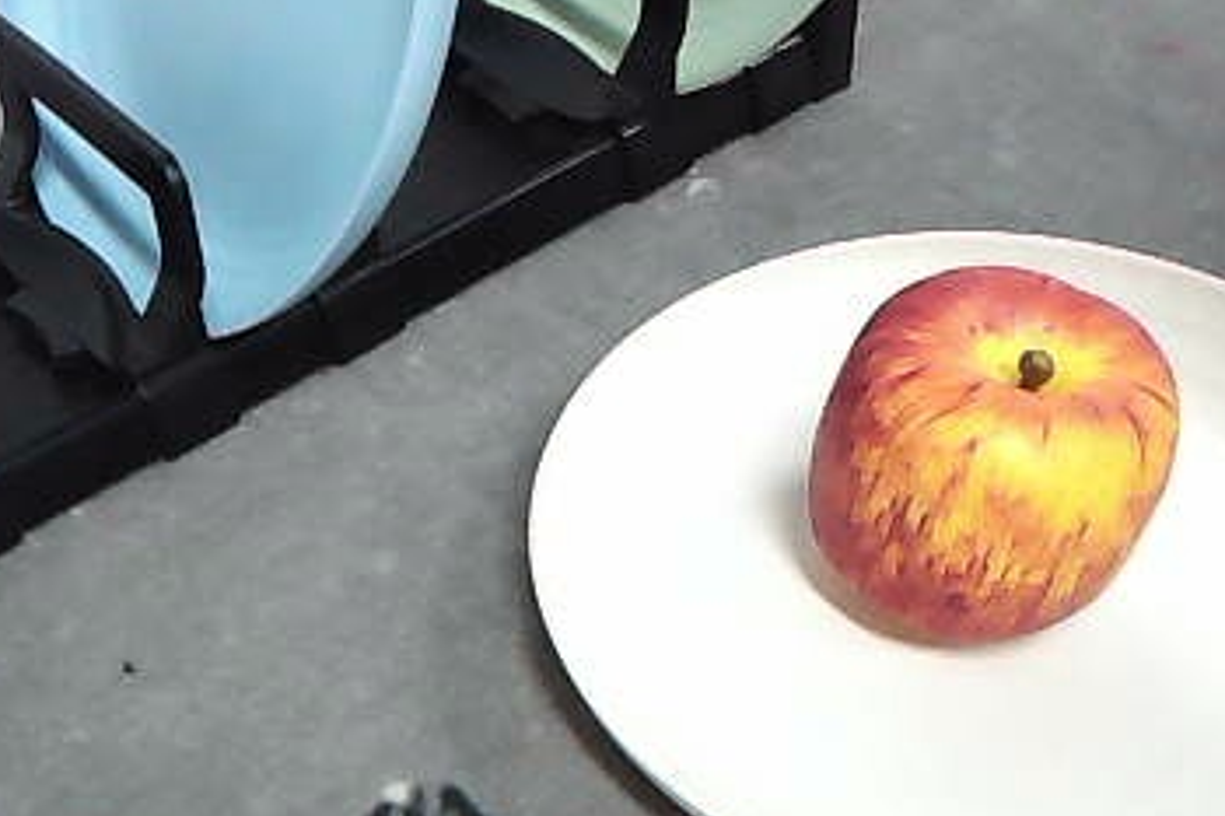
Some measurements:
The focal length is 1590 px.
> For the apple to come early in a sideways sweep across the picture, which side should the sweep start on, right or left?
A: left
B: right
B
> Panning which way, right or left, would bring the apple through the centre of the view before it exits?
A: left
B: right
B
